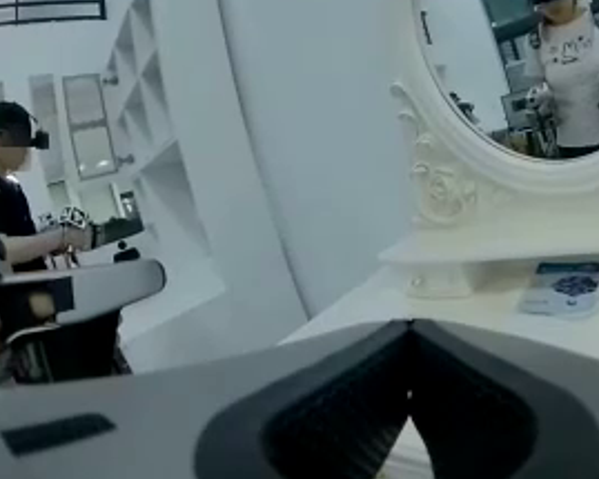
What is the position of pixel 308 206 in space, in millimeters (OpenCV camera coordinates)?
(26, -101, 1059)

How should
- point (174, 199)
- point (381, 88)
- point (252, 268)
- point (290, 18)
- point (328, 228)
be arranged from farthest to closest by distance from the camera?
1. point (174, 199)
2. point (252, 268)
3. point (328, 228)
4. point (290, 18)
5. point (381, 88)

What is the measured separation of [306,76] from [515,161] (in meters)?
0.60

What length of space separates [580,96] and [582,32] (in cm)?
10.8

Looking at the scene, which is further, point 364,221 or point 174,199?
point 174,199

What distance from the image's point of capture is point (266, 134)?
110.5 centimetres

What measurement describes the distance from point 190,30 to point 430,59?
2.895 ft

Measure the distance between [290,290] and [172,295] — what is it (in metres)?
0.42

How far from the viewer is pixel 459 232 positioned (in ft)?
1.95

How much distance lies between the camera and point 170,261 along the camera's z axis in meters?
1.72

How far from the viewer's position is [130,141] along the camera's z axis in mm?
1628

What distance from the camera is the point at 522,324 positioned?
1.392 ft

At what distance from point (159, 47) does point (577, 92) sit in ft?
3.81

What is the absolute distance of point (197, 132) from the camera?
108.0 cm

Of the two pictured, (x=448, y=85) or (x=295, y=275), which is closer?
(x=448, y=85)

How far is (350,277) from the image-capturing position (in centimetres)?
103.0

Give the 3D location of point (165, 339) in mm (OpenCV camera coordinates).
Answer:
(-403, 304, 1061)

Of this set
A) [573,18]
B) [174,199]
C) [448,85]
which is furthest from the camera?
[174,199]

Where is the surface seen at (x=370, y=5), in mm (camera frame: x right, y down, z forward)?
(128, -498, 598)

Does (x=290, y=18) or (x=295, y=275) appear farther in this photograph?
(x=295, y=275)

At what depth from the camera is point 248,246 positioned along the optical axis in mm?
1196

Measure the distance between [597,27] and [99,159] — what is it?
4799 millimetres

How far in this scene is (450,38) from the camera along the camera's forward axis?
0.50 m
